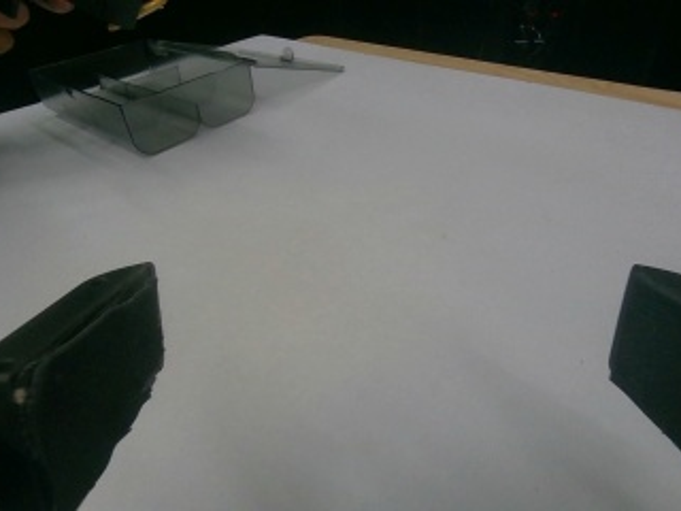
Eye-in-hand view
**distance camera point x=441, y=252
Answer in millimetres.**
241

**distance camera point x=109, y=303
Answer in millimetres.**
68

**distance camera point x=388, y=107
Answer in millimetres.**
404

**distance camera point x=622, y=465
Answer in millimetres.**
148

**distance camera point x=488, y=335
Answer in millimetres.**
195

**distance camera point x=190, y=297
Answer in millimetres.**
228

